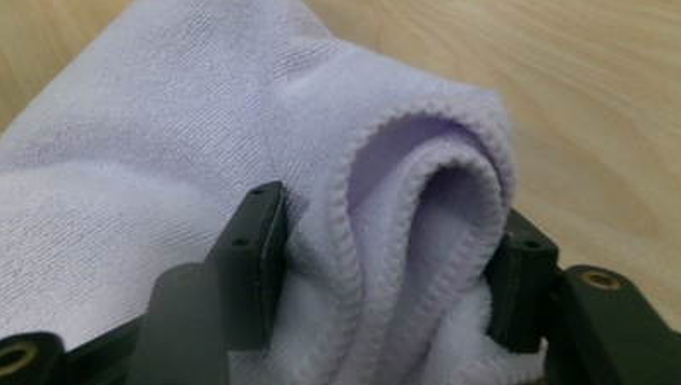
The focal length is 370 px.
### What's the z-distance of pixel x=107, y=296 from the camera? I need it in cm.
10.2 cm.

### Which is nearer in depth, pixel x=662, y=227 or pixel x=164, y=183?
Pixel x=662, y=227.

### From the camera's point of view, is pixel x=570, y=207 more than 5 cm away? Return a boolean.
True

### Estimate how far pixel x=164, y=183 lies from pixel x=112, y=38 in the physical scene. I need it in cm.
7.7 cm.

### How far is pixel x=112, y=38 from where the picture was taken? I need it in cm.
15.7 cm.

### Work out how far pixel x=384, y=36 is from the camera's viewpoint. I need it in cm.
15.3 cm.

